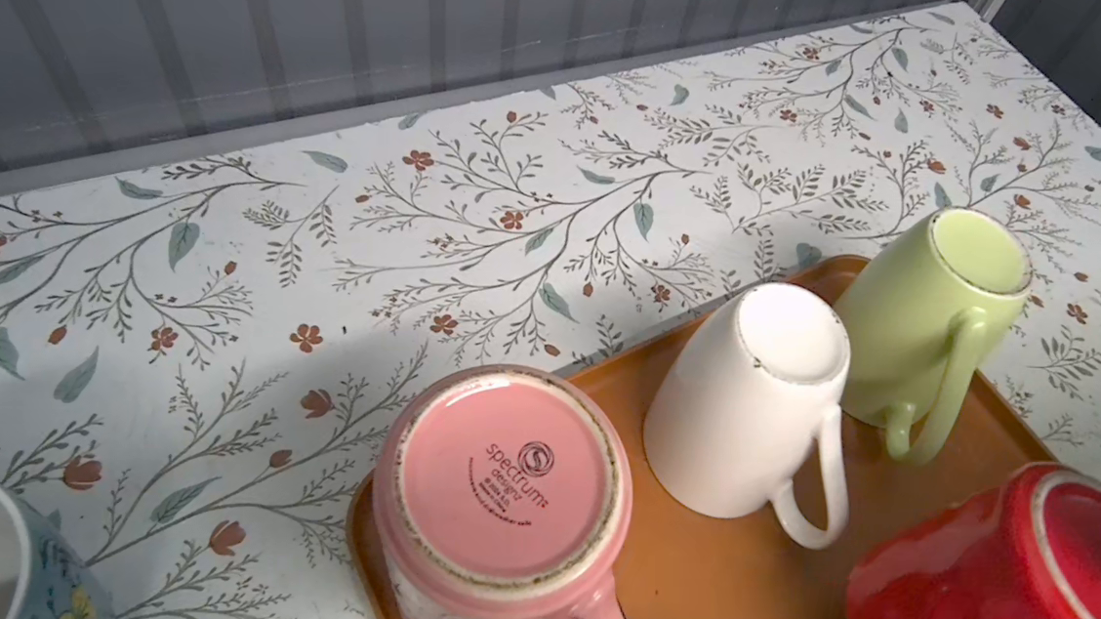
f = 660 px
Ignore everything else; how wide is the cream mug at <933, 304>, in cm? Reply in plain English.
About 7.6 centimetres.
Which of these is closer to the viewer: the orange tray or the pink mug at <504, 471>? Reply in plain English.
the pink mug
What's the spatial distance between the pink mug at <504, 471> and the orange tray at <732, 600>, in cm? Reply in plain English.
Roughly 16.6 centimetres in a straight line.
